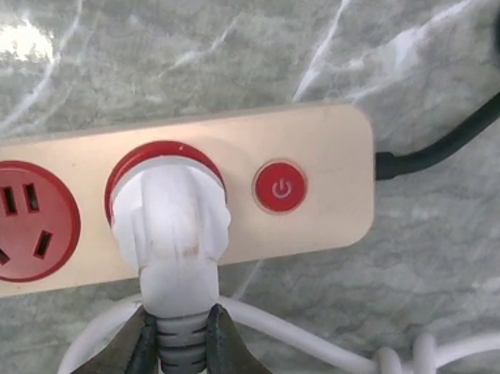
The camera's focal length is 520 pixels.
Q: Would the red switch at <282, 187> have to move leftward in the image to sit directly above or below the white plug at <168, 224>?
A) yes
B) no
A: A
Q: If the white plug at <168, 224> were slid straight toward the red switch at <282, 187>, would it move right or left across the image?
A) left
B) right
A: B
